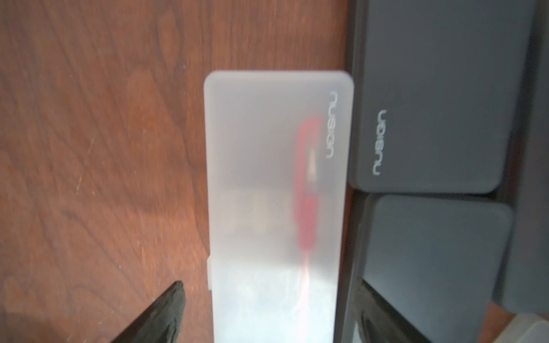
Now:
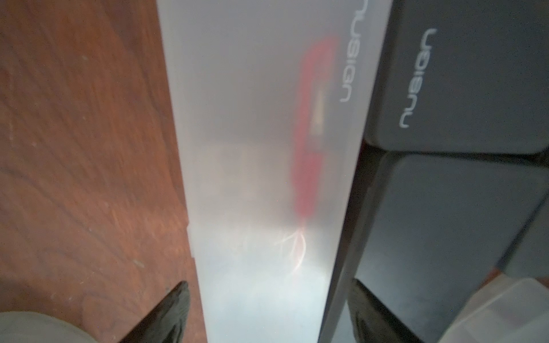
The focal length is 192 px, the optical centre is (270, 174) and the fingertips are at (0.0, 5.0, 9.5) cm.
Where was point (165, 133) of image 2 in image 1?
[195, 182]
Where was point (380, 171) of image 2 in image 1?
[366, 209]
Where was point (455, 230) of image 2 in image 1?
[443, 262]
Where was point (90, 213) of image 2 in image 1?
[123, 251]
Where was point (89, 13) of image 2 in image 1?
[154, 104]
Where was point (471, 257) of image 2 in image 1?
[467, 290]
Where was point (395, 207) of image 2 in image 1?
[383, 239]
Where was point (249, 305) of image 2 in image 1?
[260, 339]
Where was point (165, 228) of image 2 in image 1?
[184, 265]
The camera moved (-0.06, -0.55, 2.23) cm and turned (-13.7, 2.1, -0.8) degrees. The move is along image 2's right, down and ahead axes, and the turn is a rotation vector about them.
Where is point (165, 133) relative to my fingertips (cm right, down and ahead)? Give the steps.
Match in image 1: (195, 182)
Lens distortion: small
Corrected for the turn = (195, 182) rotated by (13.7, -2.1, 0.8) degrees = (185, 134)
Shift in x = 185 - 165 = 20 px
Pixels from centre = 185 - 270 = -85 px
Depth = (focal length · move right - pixels from centre · move ahead) / shift = (192 · (-0.06) - (-85) · 2.23) / 20 = (-11.52 - (-189.55)) / 20 = 178.03 / 20 = 8.9 cm
Right of the camera = (x - centre x) · depth / focal length = (165 - 270) · 8.9 / 192 = -4.9 cm
Down from the camera = (y - centre y) · depth / focal length = (133 - 174) · 8.9 / 192 = -1.9 cm
Offset = (right, down, depth) - fingertips = (-4.9, -1.9, 8.9) - (0.0, 5.0, 9.5) = (-4.9, -6.9, -0.6) cm
Between the fingers? no
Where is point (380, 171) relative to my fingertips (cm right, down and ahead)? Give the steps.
Match in image 1: (366, 209)
Lens distortion: small
Corrected for the turn = (366, 209) rotated by (13.7, -2.1, 0.8) degrees = (356, 164)
Shift in x = 356 - 380 = -24 px
Pixels from centre = 356 - 270 = 86 px
Depth = (focal length · move right - pixels from centre · move ahead) / shift = (192 · (-0.06) - 86 · 2.23) / (-24) = (-11.52 - 191.78) / (-24) = -203.3 / (-24) = 8.5 cm
Right of the camera = (x - centre x) · depth / focal length = (380 - 270) · 8.5 / 192 = 4.9 cm
Down from the camera = (y - centre y) · depth / focal length = (171 - 174) · 8.5 / 192 = -0.1 cm
Offset = (right, down, depth) - fingertips = (4.9, -0.1, 8.5) - (0.0, 5.0, 9.5) = (4.9, -5.1, -1.0) cm
Between the fingers? no
